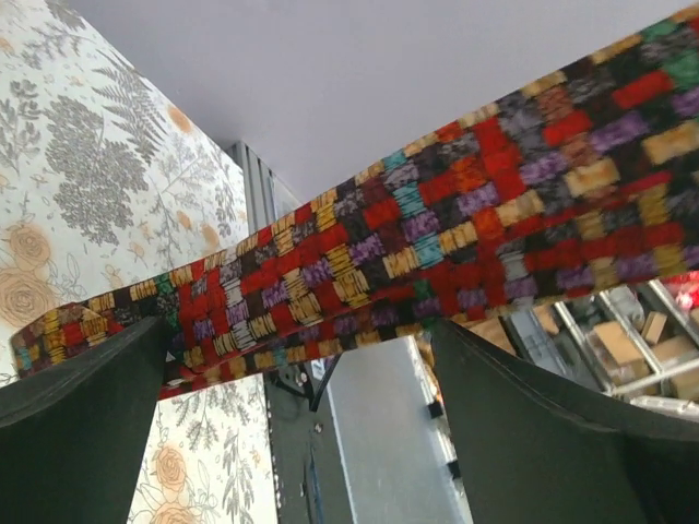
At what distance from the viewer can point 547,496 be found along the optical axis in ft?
0.269

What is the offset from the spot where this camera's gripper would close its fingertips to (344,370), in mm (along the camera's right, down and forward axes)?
(8, 124, 477)

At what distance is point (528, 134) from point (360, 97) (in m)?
0.646

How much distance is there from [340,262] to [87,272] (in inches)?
10.52

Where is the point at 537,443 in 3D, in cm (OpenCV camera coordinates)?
(3.3, 3.2, 8.6)

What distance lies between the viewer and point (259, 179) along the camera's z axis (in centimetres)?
69.9

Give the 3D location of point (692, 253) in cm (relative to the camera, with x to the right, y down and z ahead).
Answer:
(7.2, -0.2, 10.5)

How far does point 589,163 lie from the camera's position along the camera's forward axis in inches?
4.10

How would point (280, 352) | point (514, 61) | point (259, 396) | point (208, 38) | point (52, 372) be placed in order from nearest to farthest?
point (52, 372)
point (280, 352)
point (259, 396)
point (208, 38)
point (514, 61)

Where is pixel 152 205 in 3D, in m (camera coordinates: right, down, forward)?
(-0.185, -0.053, 0.425)

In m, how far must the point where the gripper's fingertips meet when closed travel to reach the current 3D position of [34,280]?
0.222

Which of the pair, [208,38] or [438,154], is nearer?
[438,154]

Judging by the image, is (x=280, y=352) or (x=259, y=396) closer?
(x=280, y=352)

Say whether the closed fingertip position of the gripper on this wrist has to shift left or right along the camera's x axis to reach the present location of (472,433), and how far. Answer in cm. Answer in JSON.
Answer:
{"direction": "right", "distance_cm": 4.5}

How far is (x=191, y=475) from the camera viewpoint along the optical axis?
1.022 feet

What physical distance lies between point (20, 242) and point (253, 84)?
0.452 m

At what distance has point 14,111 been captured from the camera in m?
0.329

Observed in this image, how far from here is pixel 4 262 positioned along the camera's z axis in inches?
10.34

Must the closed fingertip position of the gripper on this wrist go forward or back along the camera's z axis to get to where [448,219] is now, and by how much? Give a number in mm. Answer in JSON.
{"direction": "back", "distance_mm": 34}

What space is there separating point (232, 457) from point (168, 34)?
1.678ft

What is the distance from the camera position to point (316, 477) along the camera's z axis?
0.441 meters

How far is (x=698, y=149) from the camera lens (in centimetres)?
9.9

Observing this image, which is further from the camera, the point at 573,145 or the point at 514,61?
the point at 514,61

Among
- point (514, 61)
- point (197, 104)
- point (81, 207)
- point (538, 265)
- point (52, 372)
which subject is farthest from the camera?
point (514, 61)

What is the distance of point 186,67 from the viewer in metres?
0.611

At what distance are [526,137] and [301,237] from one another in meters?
0.061

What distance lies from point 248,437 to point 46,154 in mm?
276
